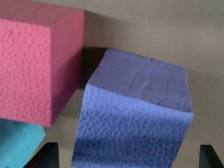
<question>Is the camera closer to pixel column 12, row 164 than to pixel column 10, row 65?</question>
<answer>No</answer>
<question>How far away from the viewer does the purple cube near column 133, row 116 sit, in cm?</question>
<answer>Approx. 13.0 cm</answer>
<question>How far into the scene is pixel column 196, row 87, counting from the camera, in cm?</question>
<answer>Approx. 18.1 cm</answer>
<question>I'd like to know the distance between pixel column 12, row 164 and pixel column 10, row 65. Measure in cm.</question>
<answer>Approx. 8.6 cm</answer>
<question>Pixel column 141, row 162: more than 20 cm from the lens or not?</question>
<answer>No</answer>
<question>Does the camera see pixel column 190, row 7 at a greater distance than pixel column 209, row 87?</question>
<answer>No</answer>
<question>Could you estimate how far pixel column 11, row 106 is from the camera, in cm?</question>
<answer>Approx. 14.5 cm</answer>
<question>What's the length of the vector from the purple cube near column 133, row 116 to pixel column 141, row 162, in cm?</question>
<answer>Approx. 3.2 cm</answer>
